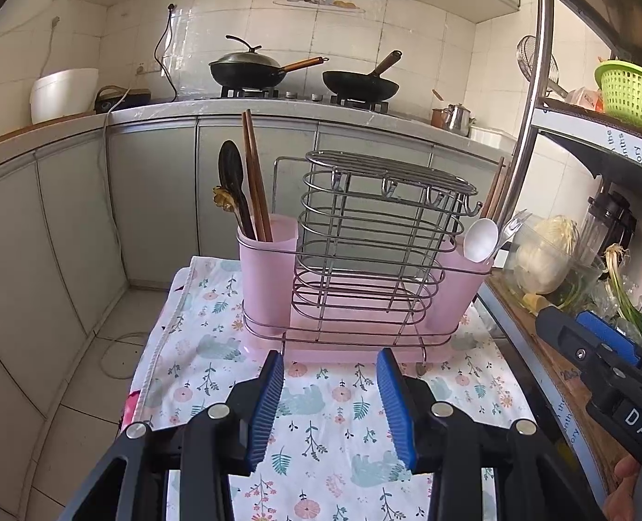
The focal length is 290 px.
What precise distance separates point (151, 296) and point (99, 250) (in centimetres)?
33.5

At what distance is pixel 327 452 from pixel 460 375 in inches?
8.52

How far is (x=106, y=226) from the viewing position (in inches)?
35.24

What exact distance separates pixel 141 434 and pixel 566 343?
0.607 ft

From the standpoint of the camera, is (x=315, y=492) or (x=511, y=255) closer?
(x=315, y=492)

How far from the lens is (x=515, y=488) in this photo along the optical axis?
42 millimetres

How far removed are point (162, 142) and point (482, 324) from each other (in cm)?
105.9

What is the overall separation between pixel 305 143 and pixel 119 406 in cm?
103.6

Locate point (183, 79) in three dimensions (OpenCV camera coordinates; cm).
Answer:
(-72.8, -97.2, 116.9)

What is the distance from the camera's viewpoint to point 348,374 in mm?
329

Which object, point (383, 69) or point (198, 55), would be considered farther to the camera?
point (198, 55)

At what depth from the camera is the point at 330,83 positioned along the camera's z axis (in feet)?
3.35

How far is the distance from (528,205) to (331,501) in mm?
1115

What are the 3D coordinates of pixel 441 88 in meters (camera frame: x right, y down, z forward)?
(0.636, -0.960, 1.266)

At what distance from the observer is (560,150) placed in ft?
2.23

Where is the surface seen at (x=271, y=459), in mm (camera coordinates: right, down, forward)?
(-51, 192, 229)

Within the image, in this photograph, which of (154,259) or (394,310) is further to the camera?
(154,259)

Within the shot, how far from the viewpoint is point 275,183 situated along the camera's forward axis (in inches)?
36.32

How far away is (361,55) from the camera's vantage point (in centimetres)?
118.8

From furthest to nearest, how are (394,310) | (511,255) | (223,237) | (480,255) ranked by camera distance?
(223,237) → (511,255) → (394,310) → (480,255)

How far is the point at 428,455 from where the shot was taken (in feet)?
0.20

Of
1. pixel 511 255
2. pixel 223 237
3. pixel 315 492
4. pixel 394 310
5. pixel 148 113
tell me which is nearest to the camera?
pixel 315 492

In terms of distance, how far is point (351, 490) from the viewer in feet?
0.67
